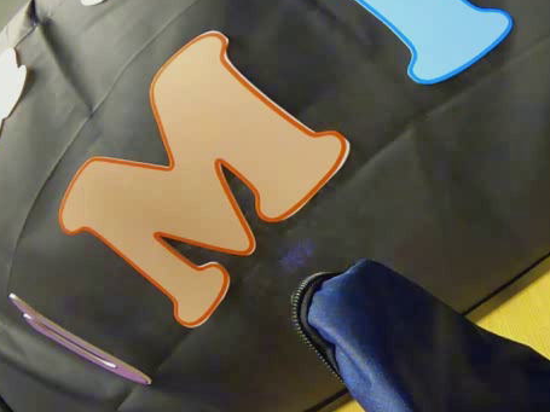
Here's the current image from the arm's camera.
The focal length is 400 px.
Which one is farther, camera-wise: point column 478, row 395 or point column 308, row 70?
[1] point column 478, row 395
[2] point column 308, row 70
2
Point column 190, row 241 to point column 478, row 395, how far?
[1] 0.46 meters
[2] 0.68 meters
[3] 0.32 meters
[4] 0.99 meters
1
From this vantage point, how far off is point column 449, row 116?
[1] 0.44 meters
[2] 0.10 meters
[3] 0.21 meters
1
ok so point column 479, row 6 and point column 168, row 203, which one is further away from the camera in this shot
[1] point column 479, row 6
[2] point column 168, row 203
2
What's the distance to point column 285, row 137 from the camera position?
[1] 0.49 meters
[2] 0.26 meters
1
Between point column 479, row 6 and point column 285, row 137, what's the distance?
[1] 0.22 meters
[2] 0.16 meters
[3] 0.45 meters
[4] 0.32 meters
4
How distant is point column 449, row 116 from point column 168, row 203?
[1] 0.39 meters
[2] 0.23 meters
1
